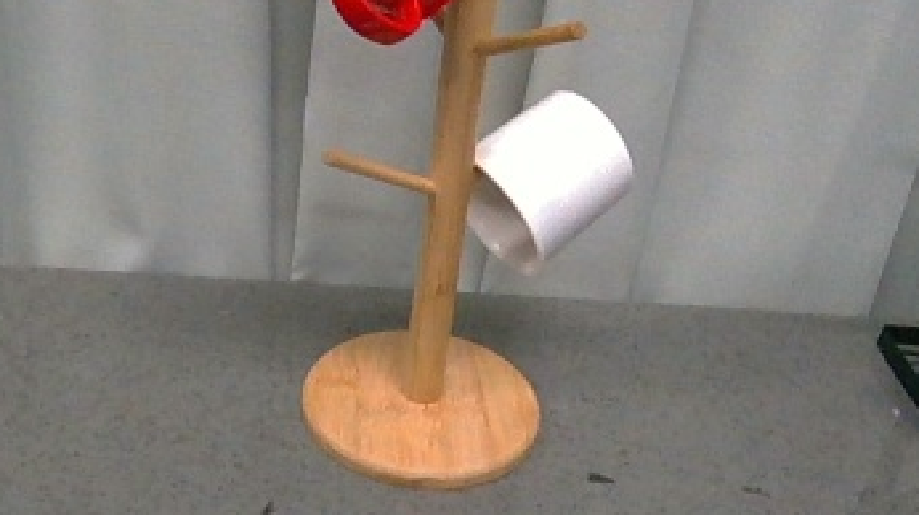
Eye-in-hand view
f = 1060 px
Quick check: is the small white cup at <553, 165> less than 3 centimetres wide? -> no
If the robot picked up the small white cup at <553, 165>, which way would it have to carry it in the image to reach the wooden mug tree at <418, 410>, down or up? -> down
